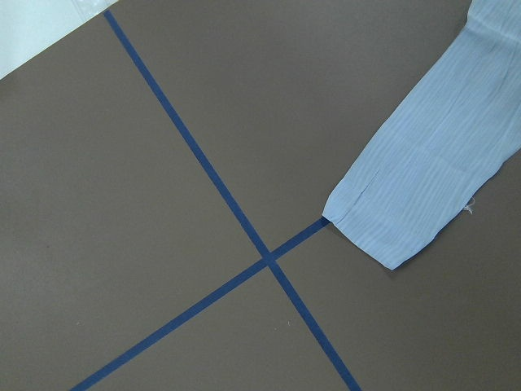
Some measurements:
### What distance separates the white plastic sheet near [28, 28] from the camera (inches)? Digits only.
20.3

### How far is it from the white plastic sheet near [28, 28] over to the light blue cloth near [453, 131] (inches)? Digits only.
22.2

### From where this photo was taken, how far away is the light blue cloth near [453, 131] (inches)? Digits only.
16.6

